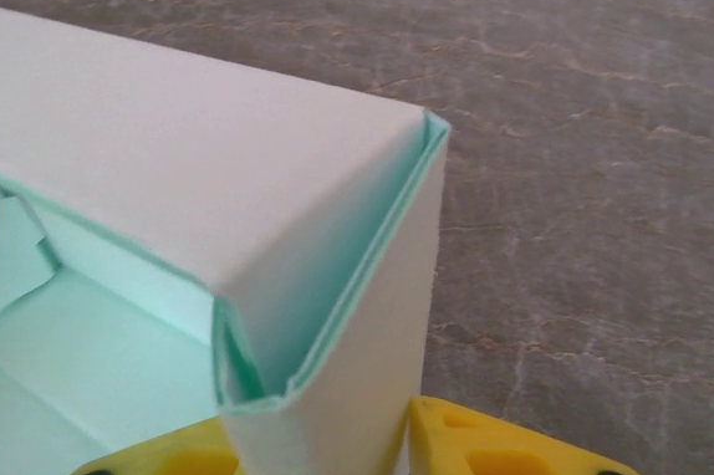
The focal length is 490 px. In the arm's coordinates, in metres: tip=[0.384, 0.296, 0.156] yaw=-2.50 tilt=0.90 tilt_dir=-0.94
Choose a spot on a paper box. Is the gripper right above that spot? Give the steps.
Paper box: at (212, 245)
Going straight down, the gripper lands at: (350, 448)
Error right in the picture ≈ -0.016 m
Error up in the picture ≈ 0.013 m
Picture right, in the arm's axes = (cos(yaw), sin(yaw)) = (cos(-2.50), sin(-2.50)) = (-0.801, -0.598)
Picture up, in the arm's axes = (-sin(yaw), cos(yaw)) = (0.598, -0.801)
Move = error right · picture right + error up · picture up = -0.016 · (-0.801, -0.598) + 0.013 · (0.598, -0.801) = (0.021, -0.001) m
Goal = tip + move = (0.384, 0.296) + (0.021, -0.001) = (0.405, 0.295) m
Length of the move = √(0.021² + (-0.001)²) = 0.021 m
Lined up (within 0.02 m)? 0.021 ≥ 0.02, so no
